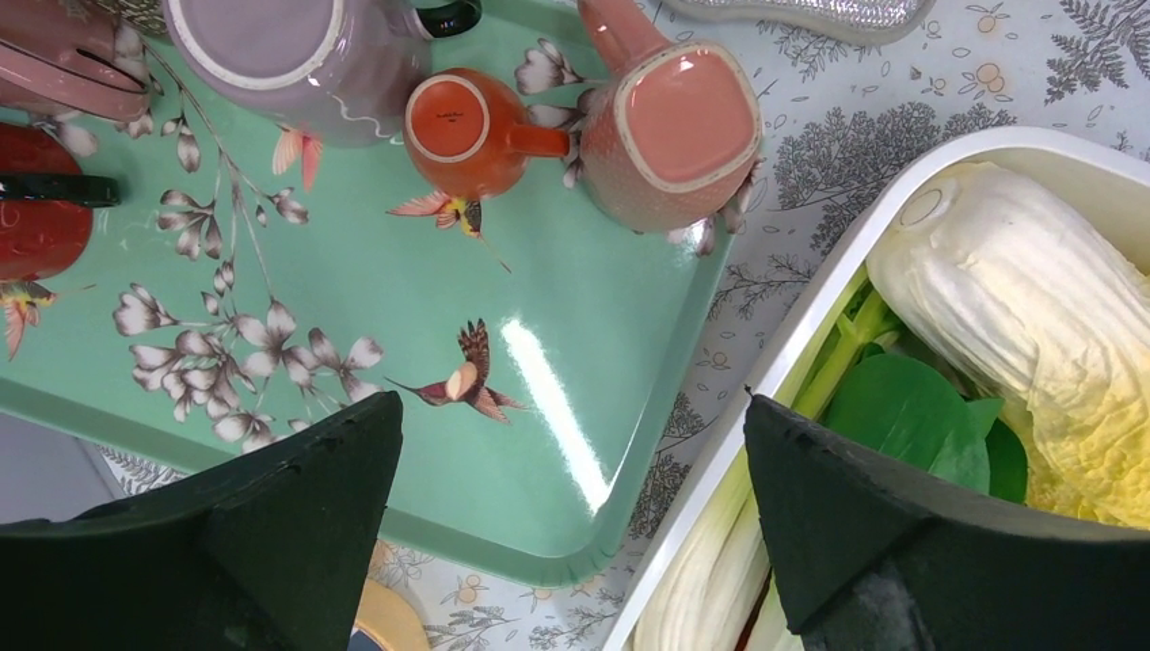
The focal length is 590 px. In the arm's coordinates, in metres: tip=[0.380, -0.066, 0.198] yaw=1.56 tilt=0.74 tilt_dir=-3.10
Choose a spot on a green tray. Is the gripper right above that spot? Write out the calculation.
Green tray: at (448, 448)
Going straight down, the gripper lands at: (587, 323)
Offset right in the picture ≈ -0.082 m
Offset up in the picture ≈ -0.075 m
Picture right, in the arm's axes = (cos(yaw), sin(yaw)) = (cos(1.56), sin(1.56)) = (0.011, 1.000)
Picture up, in the arm's axes = (-sin(yaw), cos(yaw)) = (-1.000, 0.011)
Move = offset right · picture right + offset up · picture up = -0.082 · (0.011, 1.000) + (-0.075) · (-1.000, 0.011) = (0.074, -0.083) m
Goal = tip + move = (0.380, -0.066) + (0.074, -0.083) = (0.454, -0.149) m
Length of the move = √(0.074² + (-0.083)²) = 0.111 m
Lined up (within 0.02 m)? 0.111 ≥ 0.02, so no
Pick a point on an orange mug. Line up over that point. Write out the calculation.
Orange mug: at (468, 125)
Going straight down, the gripper lands at: (587, 323)
Offset right in the picture ≈ -0.052 m
Offset up in the picture ≈ 0.095 m
Picture right, in the arm's axes = (cos(yaw), sin(yaw)) = (cos(1.56), sin(1.56)) = (0.011, 1.000)
Picture up, in the arm's axes = (-sin(yaw), cos(yaw)) = (-1.000, 0.011)
Move = offset right · picture right + offset up · picture up = -0.052 · (0.011, 1.000) + 0.095 · (-1.000, 0.011) = (-0.096, -0.051) m
Goal = tip + move = (0.380, -0.066) + (-0.096, -0.051) = (0.284, -0.117) m
Length of the move = √((-0.096)² + (-0.051)²) = 0.109 m
Lined up to begin with (within 0.02 m)? 0.109 ≥ 0.02, so no
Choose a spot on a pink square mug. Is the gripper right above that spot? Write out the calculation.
Pink square mug: at (674, 129)
Going straight down, the gripper lands at: (587, 323)
Offset right in the picture ≈ 0.034 m
Offset up in the picture ≈ 0.083 m
Picture right, in the arm's axes = (cos(yaw), sin(yaw)) = (cos(1.56), sin(1.56)) = (0.011, 1.000)
Picture up, in the arm's axes = (-sin(yaw), cos(yaw)) = (-1.000, 0.011)
Move = offset right · picture right + offset up · picture up = 0.034 · (0.011, 1.000) + 0.083 · (-1.000, 0.011) = (-0.083, 0.035) m
Goal = tip + move = (0.380, -0.066) + (-0.083, 0.035) = (0.297, -0.031) m
Length of the move = √((-0.083)² + 0.035²) = 0.090 m
Lined up (within 0.02 m)? 0.090 ≥ 0.02, so no
